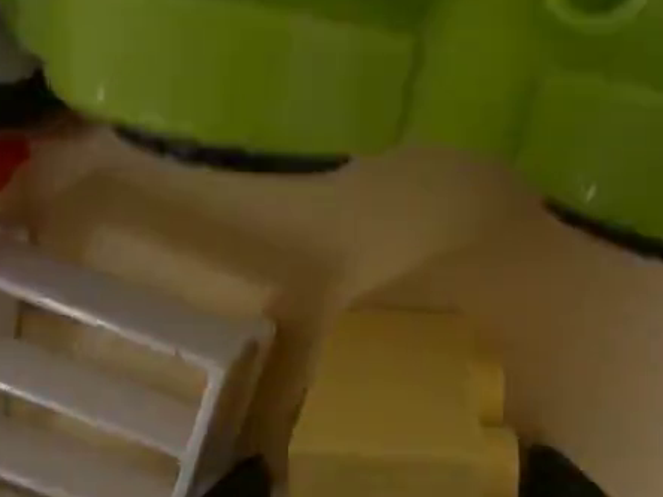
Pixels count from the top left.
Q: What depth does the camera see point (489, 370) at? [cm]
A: 7 centimetres
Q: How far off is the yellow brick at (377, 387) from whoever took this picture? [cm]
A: 7 centimetres
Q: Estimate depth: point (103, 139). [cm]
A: 9 centimetres
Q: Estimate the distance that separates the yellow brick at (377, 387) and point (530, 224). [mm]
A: 31 millimetres
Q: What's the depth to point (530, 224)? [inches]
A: 3 inches
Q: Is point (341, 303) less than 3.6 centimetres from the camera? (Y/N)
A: N
